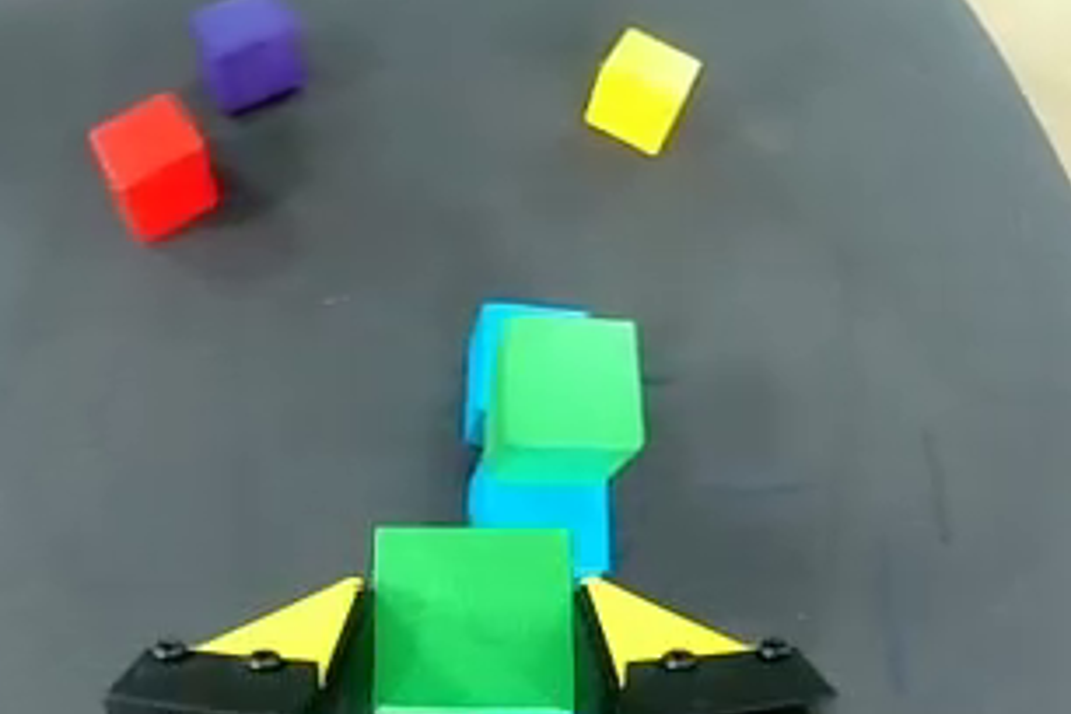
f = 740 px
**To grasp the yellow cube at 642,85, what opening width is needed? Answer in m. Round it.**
It measures about 0.03 meters.

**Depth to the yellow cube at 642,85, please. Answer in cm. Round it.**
The yellow cube at 642,85 sits about 25 centimeters away.

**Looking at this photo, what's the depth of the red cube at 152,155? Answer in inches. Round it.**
It's roughly 8 inches from the lens.

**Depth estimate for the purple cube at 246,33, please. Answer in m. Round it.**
The purple cube at 246,33 sits about 0.23 meters away.

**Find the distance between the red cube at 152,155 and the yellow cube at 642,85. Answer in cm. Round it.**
About 17 centimeters.

